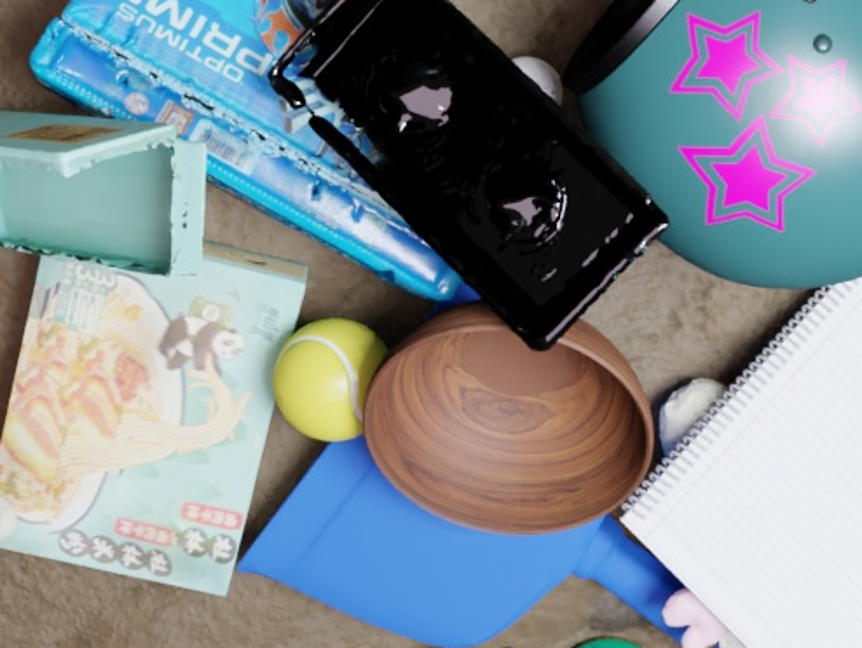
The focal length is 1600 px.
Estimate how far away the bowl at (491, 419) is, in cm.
83.2
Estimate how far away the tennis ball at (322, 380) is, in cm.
85.6
